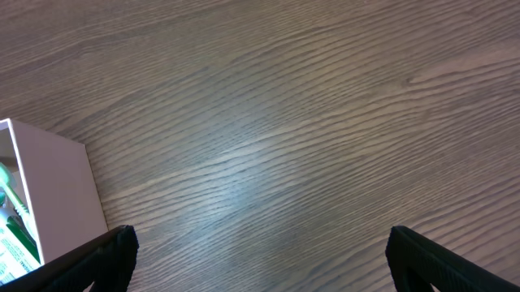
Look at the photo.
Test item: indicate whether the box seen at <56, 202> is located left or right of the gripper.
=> Left
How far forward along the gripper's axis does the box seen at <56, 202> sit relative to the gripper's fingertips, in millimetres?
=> Approx. 124 mm
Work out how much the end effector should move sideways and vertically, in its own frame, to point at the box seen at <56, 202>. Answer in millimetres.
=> 186 mm to the left and 77 mm down
